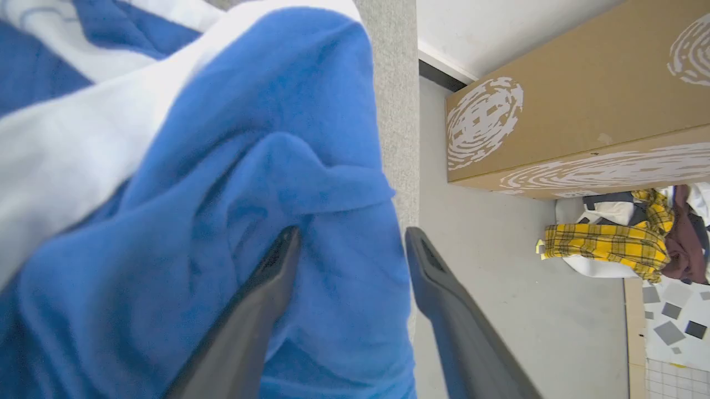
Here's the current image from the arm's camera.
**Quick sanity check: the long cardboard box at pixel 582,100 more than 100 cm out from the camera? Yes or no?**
No.

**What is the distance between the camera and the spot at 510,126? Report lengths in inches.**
Maybe 20.9 in.

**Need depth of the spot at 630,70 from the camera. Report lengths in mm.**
387 mm, roughly.

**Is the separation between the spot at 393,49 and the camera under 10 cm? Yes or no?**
No.

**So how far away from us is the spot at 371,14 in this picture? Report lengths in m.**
It's roughly 0.181 m from the lens.

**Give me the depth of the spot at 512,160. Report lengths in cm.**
The spot at 512,160 sits about 53.5 cm away.

